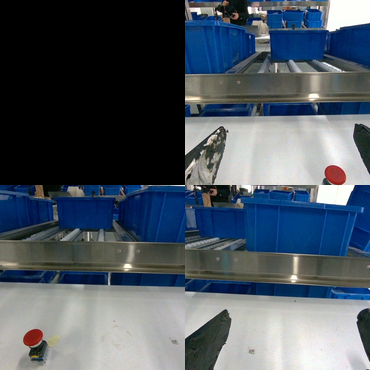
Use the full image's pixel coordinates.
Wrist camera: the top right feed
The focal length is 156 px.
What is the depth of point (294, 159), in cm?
40.5
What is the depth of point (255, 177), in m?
0.356
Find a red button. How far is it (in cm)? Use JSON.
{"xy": [334, 174], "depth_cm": 27.6}
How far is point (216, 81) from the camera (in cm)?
46.4
